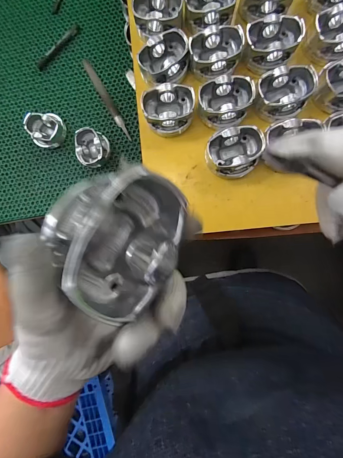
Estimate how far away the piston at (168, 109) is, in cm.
43.5
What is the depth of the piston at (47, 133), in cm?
64.2
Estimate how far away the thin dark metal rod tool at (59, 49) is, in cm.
67.3
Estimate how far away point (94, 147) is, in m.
0.59
